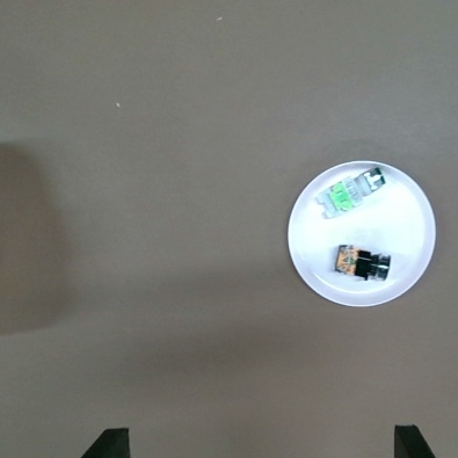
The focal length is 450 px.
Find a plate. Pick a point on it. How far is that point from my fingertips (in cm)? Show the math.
Where the fingertips would meet: pixel (261, 435), depth ≈ 16.4 cm
Plate: pixel (393, 224), depth ≈ 57.6 cm
Forward = object depth - fingertip depth = 57.6 - 16.4 = 41.2 cm
Right of the fingertips ≈ 14.2 cm
Down from the fingertips ≈ -12.1 cm
Total distance = √(forward² + right² + down²) = √(41.2² + 14.2² + (-12.1)²) = 45.2 cm
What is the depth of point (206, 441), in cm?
64.4
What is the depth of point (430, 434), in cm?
62.3
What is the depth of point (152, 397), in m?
0.636
